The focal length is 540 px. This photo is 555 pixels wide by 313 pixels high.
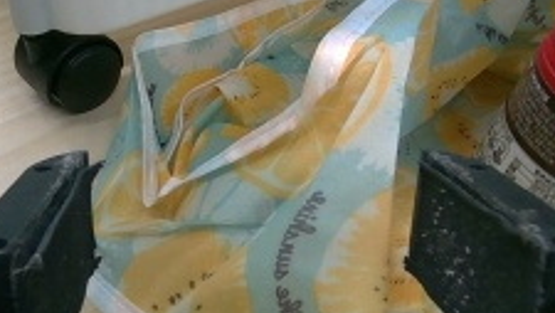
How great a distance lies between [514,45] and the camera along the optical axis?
0.26 m

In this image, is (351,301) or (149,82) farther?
(149,82)

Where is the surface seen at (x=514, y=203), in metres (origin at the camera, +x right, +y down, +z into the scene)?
(0.034, 0.007, 0.082)

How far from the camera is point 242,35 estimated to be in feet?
0.76

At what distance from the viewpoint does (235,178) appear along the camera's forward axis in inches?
5.46

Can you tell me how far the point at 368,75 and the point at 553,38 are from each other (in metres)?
0.08

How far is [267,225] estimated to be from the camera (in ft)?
0.40

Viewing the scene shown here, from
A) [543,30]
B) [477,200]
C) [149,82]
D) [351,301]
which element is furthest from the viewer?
[543,30]

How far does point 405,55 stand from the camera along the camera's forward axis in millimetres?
135

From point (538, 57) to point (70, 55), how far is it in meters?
0.16

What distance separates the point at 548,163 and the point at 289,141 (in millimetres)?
91

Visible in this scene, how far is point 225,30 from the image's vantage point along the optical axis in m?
0.22

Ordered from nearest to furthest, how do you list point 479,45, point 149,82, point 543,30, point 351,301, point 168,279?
1. point 351,301
2. point 168,279
3. point 149,82
4. point 479,45
5. point 543,30

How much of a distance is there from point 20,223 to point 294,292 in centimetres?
6.0

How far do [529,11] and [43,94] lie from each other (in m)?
0.23

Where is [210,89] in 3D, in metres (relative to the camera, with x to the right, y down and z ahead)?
(-0.027, -0.026, 0.211)

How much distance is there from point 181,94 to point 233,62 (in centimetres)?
3.6

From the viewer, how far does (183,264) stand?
0.13m

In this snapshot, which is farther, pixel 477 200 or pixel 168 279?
pixel 168 279

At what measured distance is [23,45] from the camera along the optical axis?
201 mm

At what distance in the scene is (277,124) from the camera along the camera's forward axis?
0.449 feet

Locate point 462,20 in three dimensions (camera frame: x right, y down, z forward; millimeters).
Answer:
(72, -54, 221)

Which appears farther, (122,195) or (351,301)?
(122,195)
